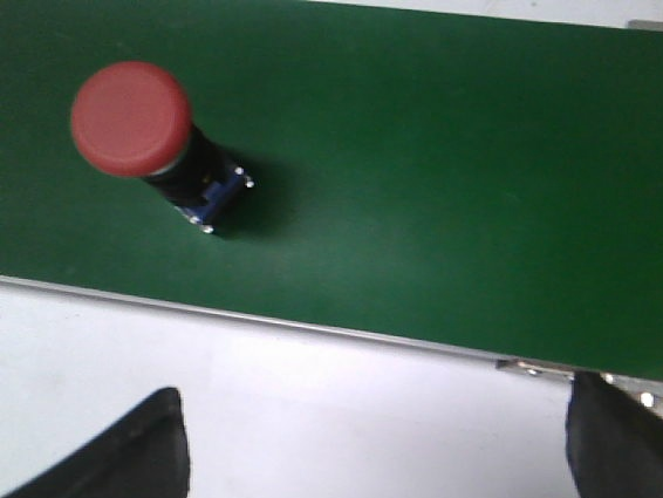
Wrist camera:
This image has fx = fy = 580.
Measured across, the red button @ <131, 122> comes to 36 mm.
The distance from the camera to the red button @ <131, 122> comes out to 177 mm.
